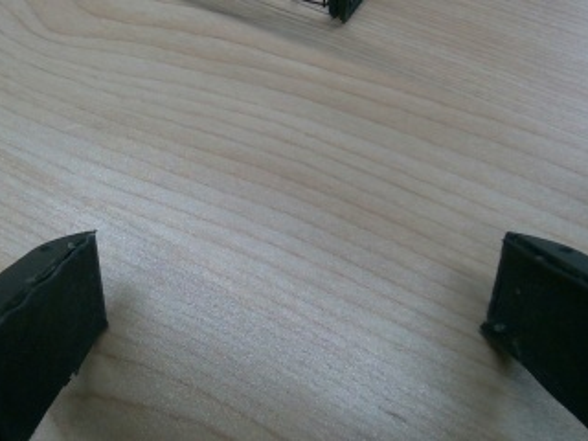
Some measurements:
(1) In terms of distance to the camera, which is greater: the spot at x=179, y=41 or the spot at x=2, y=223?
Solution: the spot at x=179, y=41
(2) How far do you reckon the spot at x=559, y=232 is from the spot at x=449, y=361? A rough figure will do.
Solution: 2 in
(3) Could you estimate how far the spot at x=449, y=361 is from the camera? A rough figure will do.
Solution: 4 in
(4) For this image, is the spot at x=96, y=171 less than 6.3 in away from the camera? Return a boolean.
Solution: true
